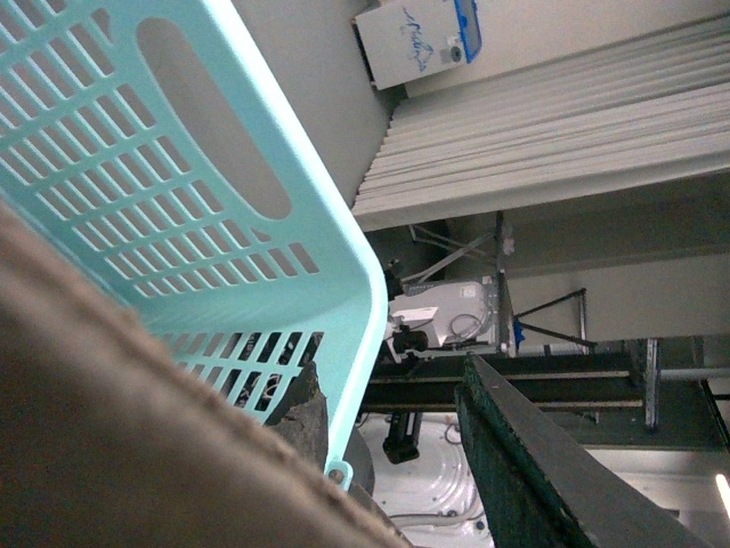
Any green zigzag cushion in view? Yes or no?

No

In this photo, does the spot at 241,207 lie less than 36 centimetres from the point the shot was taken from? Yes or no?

Yes

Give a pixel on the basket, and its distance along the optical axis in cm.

171,171, 24.3 centimetres

